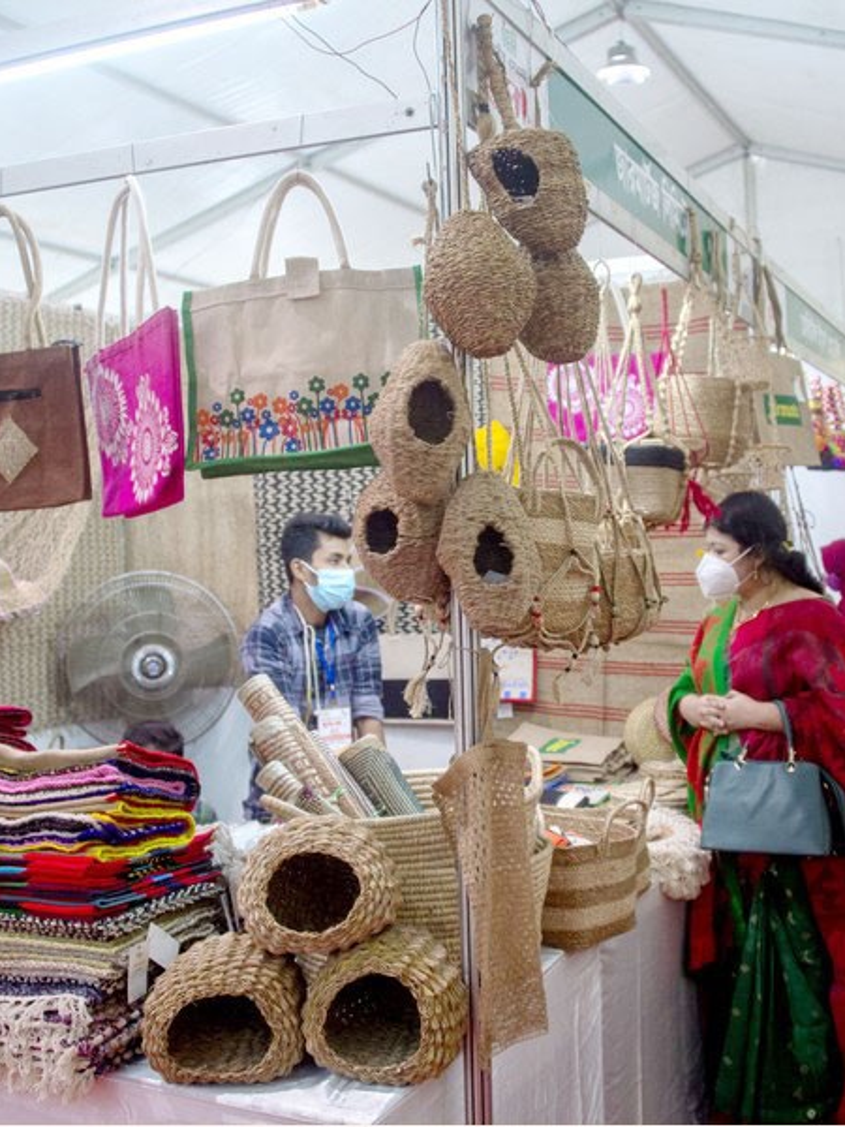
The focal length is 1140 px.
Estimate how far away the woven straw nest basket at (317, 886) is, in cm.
159.9
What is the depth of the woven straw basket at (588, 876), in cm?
217.2
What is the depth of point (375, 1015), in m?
1.561
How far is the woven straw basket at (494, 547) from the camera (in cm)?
149.7
